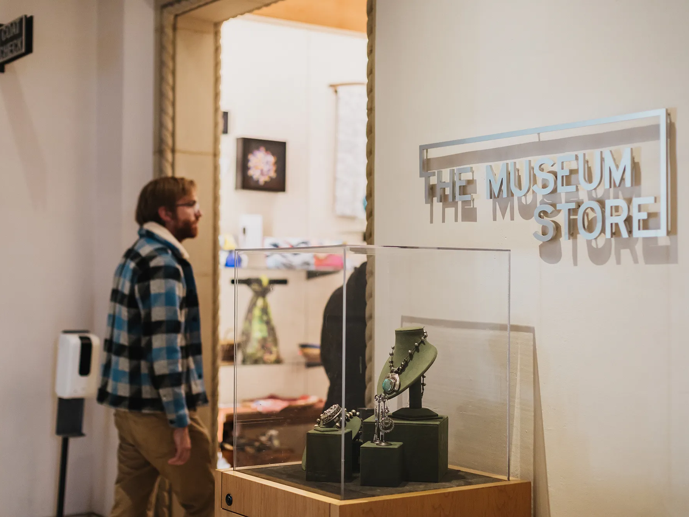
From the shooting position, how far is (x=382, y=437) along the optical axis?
185cm

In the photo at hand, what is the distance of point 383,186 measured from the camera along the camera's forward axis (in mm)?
2466

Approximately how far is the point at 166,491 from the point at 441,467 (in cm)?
203

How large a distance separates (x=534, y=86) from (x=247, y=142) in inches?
113

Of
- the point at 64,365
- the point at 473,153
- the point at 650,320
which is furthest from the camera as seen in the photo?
the point at 64,365

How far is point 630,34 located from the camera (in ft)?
6.09

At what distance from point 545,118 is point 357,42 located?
127 inches

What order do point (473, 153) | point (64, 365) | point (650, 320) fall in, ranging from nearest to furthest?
1. point (650, 320)
2. point (473, 153)
3. point (64, 365)

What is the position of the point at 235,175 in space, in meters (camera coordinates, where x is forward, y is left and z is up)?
(4.72, 0.62, 0.47)

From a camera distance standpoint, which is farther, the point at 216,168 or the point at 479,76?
the point at 216,168

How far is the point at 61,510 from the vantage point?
3.60 meters

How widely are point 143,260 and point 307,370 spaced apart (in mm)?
1201

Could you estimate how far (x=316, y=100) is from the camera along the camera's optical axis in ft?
16.2

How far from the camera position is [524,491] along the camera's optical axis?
6.61 ft

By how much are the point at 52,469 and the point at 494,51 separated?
281cm

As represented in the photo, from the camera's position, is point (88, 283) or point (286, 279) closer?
point (286, 279)

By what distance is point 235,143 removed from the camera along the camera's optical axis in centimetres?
473

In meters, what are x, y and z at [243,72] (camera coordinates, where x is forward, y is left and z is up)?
(4.76, 0.58, 1.07)

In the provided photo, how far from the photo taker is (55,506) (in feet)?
12.4

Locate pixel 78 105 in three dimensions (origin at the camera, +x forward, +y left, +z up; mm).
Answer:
(3860, 1244, 715)

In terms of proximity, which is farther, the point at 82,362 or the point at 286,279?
the point at 82,362

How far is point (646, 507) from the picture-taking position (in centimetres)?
180

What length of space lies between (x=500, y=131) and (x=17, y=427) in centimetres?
265
